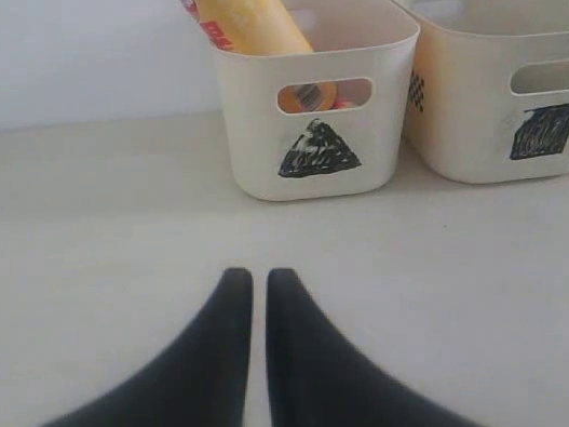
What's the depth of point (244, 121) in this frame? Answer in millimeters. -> 433 millimeters
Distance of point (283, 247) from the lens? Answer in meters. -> 0.431 meters
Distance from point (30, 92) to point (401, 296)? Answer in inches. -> 19.7 inches
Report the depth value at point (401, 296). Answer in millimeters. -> 375 millimeters
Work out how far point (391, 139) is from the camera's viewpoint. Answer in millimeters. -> 460 millimeters
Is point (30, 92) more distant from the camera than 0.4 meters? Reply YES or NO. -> YES
